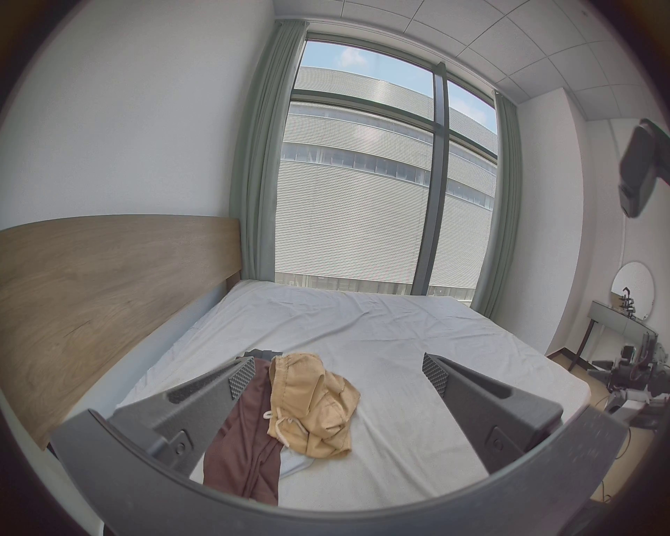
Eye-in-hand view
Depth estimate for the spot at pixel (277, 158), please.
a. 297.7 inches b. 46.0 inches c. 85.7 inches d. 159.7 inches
b
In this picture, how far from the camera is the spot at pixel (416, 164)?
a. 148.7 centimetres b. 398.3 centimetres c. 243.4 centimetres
a
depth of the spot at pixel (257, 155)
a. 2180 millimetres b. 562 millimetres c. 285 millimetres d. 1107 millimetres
d
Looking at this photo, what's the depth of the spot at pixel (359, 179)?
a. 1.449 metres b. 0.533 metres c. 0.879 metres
a
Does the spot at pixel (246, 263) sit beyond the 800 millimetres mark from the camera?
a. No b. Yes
b
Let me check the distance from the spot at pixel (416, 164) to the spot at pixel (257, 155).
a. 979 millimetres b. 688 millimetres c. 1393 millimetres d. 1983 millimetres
c
